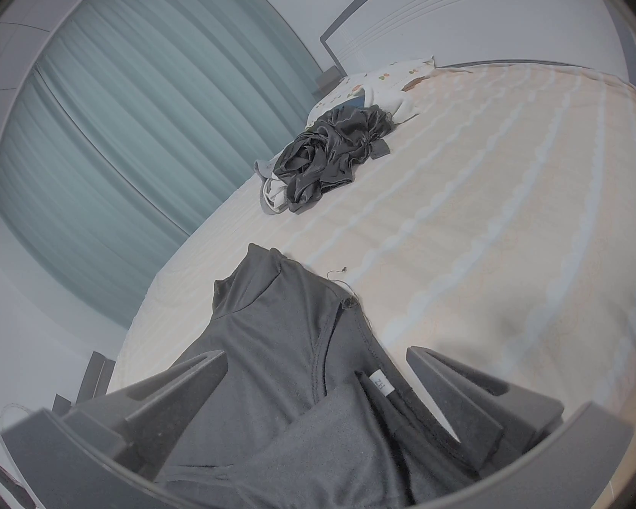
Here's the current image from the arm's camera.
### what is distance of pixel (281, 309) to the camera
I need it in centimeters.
24.5

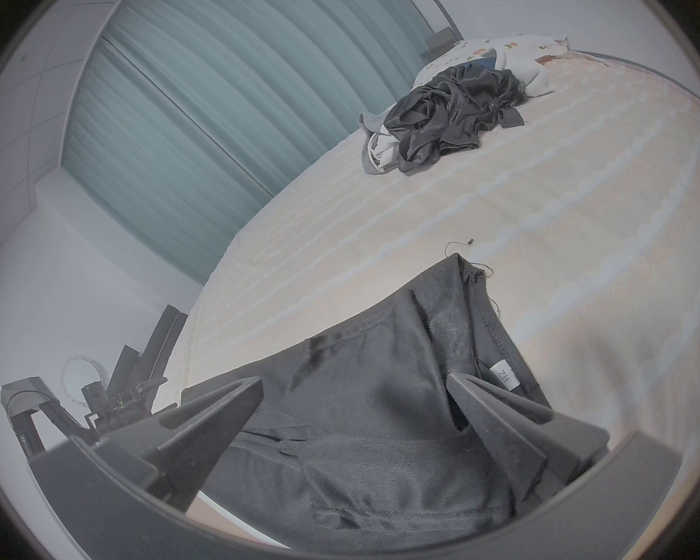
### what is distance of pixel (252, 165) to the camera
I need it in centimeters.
140.8

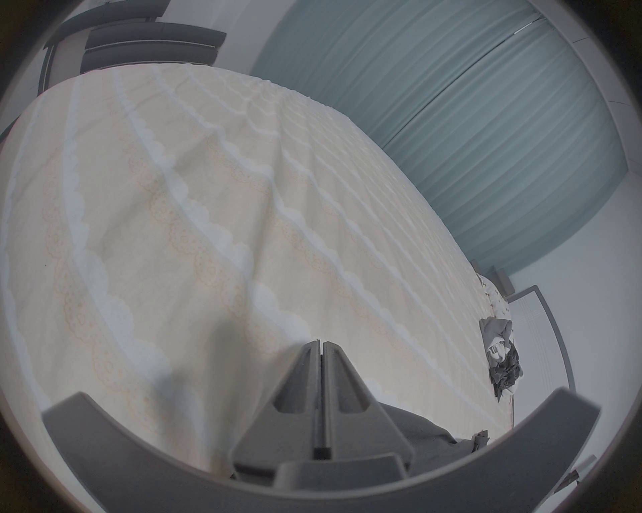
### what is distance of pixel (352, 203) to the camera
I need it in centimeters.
25.7

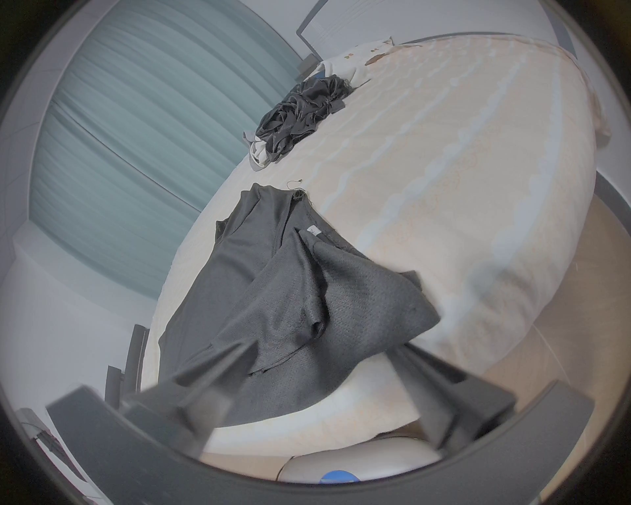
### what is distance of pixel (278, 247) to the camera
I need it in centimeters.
20.1

